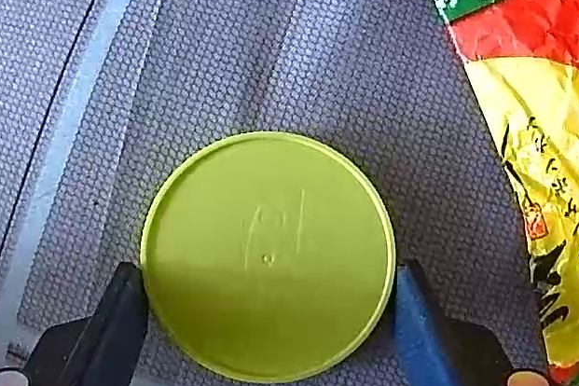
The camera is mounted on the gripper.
Guess how far the round lime-green lid is from the lens. Measure in m. Leave out the unit. 0.118
From this photo, how wide is the round lime-green lid (m)? Leave out the unit. 0.054
